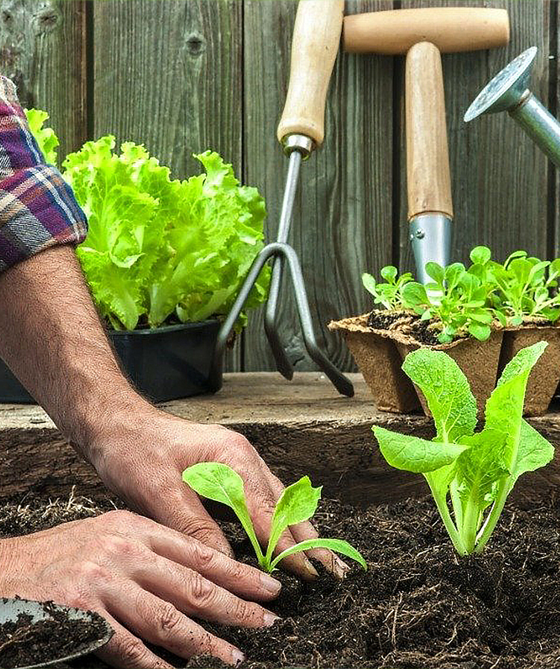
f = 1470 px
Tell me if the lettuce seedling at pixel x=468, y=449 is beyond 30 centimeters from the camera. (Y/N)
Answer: Y
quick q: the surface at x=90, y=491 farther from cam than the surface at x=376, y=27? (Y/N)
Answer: N
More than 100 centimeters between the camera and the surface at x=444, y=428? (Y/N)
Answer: N
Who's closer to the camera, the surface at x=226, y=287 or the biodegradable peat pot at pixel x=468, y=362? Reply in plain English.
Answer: Looks like the biodegradable peat pot at pixel x=468, y=362.
